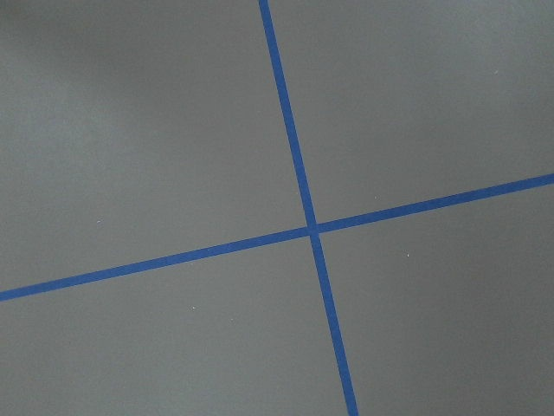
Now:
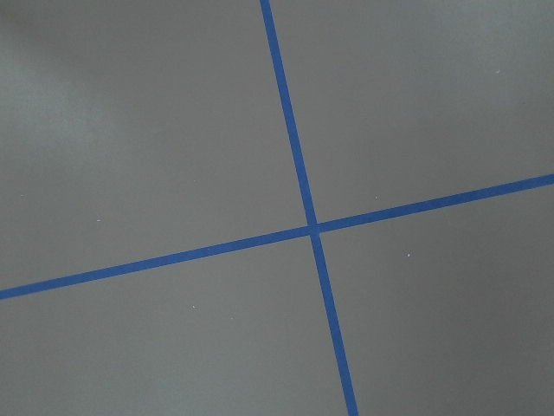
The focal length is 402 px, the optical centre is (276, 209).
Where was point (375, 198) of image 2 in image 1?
[374, 198]
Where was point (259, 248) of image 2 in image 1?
[259, 248]
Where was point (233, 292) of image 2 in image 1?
[233, 293]
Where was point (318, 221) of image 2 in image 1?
[318, 221]
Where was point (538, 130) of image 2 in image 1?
[537, 130]
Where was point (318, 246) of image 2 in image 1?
[318, 247]
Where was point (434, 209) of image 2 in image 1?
[434, 209]
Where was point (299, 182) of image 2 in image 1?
[299, 183]
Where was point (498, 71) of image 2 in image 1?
[496, 71]
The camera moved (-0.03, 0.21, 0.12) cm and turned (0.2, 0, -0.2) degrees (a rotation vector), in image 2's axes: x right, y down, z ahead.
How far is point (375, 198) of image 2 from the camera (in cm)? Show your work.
Match in image 1: (374, 198)
Lens distortion: small
With the camera's turn undone = (374, 198) rotated by (-0.2, 0, 0.2) degrees = (374, 200)
Disparity in y = 200 - 198 = 2 px, too small to triangulate
Estimated depth ≈ 42.2 cm
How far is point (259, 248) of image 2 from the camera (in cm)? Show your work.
Match in image 1: (259, 248)
Lens distortion: small
With the camera's turn undone = (259, 248) rotated by (-0.2, 0, 0.2) degrees = (259, 249)
Disparity in y = 249 - 248 = 1 px, too small to triangulate
Estimated depth ≈ 42.8 cm
